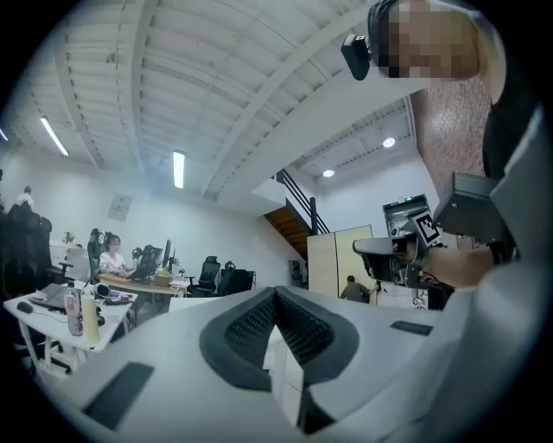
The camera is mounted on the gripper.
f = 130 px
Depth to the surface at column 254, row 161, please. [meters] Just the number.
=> 2.408
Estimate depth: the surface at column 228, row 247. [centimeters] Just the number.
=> 411.9
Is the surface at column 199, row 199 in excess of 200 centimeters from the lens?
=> yes
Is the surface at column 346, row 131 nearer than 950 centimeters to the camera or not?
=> yes
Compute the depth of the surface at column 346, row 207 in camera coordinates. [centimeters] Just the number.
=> 703.4
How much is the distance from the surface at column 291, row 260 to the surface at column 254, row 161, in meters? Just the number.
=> 4.671
